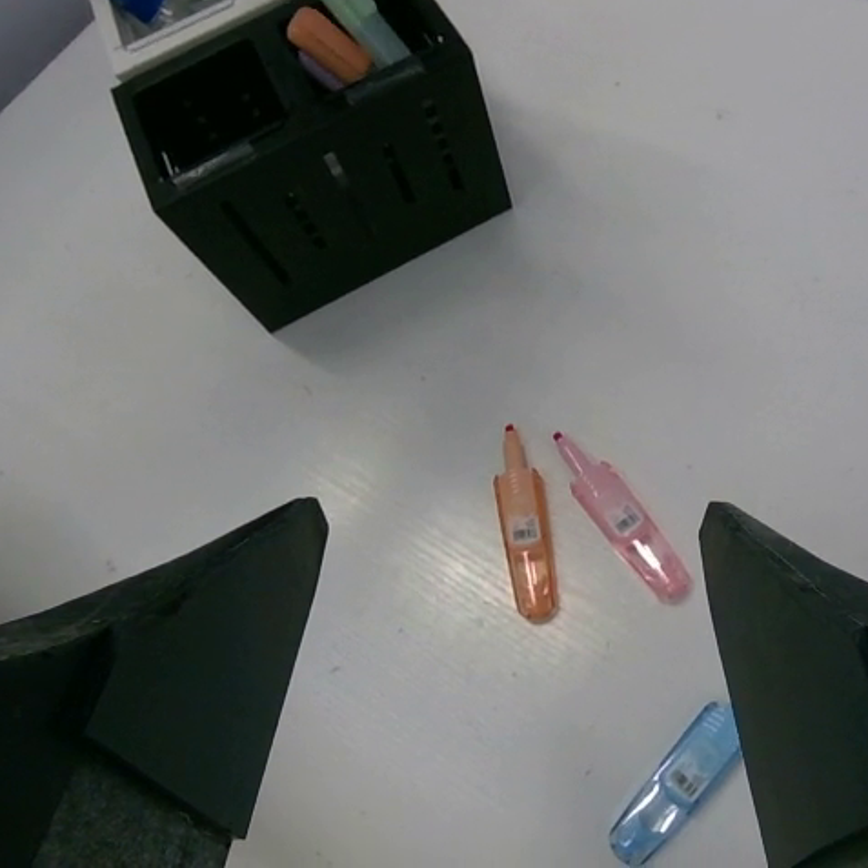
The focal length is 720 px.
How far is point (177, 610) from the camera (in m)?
0.091
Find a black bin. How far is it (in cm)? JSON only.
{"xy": [404, 166], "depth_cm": 41.8}
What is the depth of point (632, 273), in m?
0.459
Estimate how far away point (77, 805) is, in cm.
7.3
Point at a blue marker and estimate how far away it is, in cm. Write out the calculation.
Location: (676, 792)
Opposite edges: (657, 767), (699, 801)
Apparent size = sqrt((699 - 657)^2 + (801 - 767)^2) = 54 px
True size ≈ 2.4 cm
Depth = focal length * true size / apparent size = 720 * 2.4 / 54 = 32.0 cm
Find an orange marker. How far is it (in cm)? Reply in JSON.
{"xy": [524, 532], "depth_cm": 39.0}
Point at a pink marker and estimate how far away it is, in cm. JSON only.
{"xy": [626, 523], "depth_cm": 38.3}
